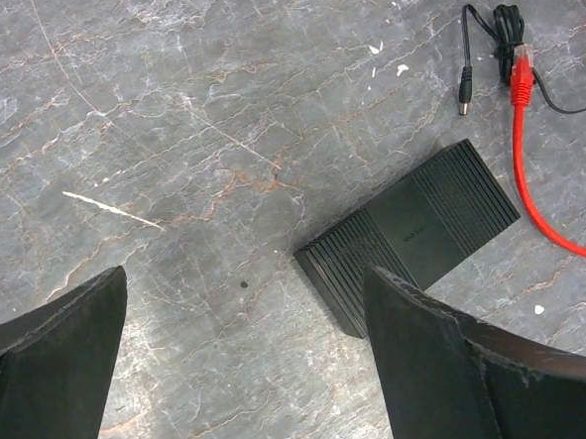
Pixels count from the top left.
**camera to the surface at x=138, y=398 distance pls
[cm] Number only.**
26.0

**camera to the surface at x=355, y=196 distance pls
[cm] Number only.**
30.8

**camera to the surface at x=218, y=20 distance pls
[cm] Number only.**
30.1

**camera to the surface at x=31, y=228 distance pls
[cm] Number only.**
25.7

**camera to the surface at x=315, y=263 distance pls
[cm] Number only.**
26.6

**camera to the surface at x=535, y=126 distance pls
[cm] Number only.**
34.8

